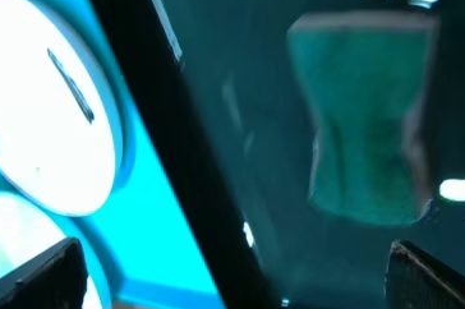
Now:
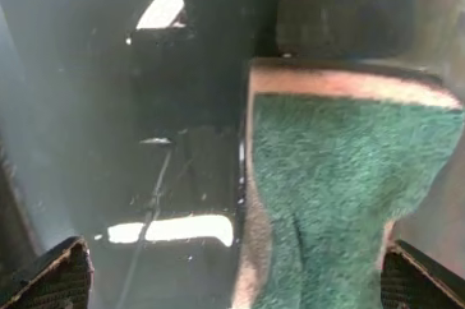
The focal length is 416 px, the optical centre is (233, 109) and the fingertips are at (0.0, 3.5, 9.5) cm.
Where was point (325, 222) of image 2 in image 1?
[345, 113]
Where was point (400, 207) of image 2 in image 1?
[394, 105]
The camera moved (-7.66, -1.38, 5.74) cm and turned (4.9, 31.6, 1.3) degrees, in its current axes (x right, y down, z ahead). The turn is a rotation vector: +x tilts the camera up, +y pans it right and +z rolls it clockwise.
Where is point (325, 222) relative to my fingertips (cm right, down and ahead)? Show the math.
Same point in image 1: (345, 113)
Lens distortion: small
Without the rotation = (345, 113) rotated by (-4.9, -31.6, -1.3) degrees = (110, 150)
Shift in x = 110 - 325 = -215 px
Pixels from centre = 110 - 233 = -123 px
Depth = (focal length · move right - pixels from centre · move ahead) / shift = (416 · (-7.66) - (-123) · 5.74) / (-215) = (-3186.56 - (-706.02)) / (-215) = -2480.54 / (-215) = 11.5 cm
Right of the camera = (x - centre x) · depth / focal length = (325 - 233) · 11.5 / 416 = 2.5 cm
Down from the camera = (y - centre y) · depth / focal length = (222 - 109) · 11.5 / 416 = 3.1 cm
From the fingertips = (right, down, depth) - fingertips = (2.5, 3.1, 11.5) - (0.0, 3.5, 9.5) = (2.5, -0.4, 2.0) cm
Is that point where the fingertips would close? no
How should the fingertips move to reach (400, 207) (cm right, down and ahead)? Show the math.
Same point in image 1: (394, 105)
Lens distortion: small
Without the rotation = (394, 105) rotated by (-4.9, -31.6, -1.3) degrees = (157, 140)
Shift in x = 157 - 400 = -243 px
Pixels from centre = 157 - 233 = -76 px
Depth = (focal length · move right - pixels from centre · move ahead) / shift = (416 · (-7.66) - (-76) · 5.74) / (-243) = (-3186.56 - (-436.24)) / (-243) = -2750.32 / (-243) = 11.3 cm
Right of the camera = (x - centre x) · depth / focal length = (400 - 233) · 11.3 / 416 = 4.5 cm
Down from the camera = (y - centre y) · depth / focal length = (207 - 109) · 11.3 / 416 = 2.7 cm
From the fingertips = (right, down, depth) - fingertips = (4.5, 2.7, 11.3) - (0.0, 3.5, 9.5) = (4.5, -0.8, 1.8) cm
Is that point where the fingertips would close? no
